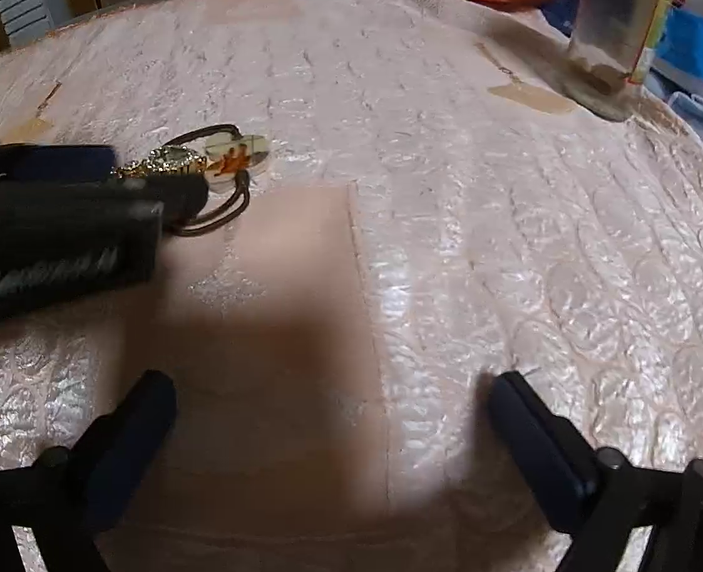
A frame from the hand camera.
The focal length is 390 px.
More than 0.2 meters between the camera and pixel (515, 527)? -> no
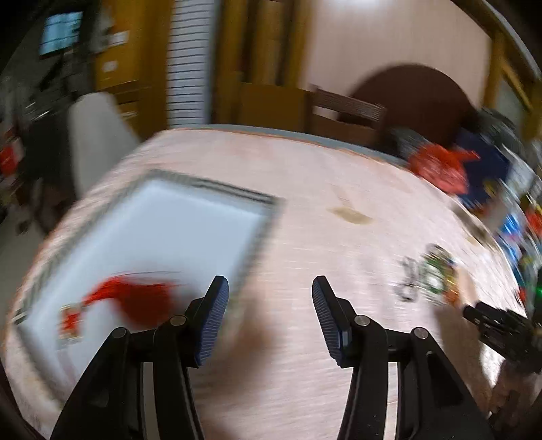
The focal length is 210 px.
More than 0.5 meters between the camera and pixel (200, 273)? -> no
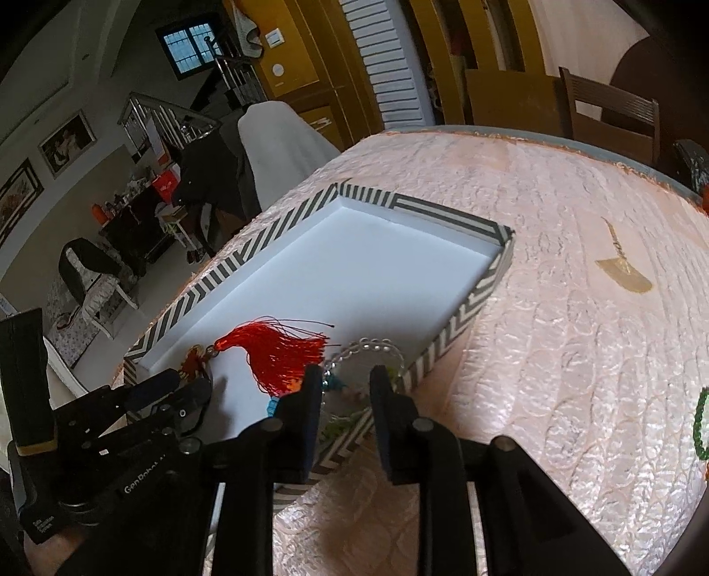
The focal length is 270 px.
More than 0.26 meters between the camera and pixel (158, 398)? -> no
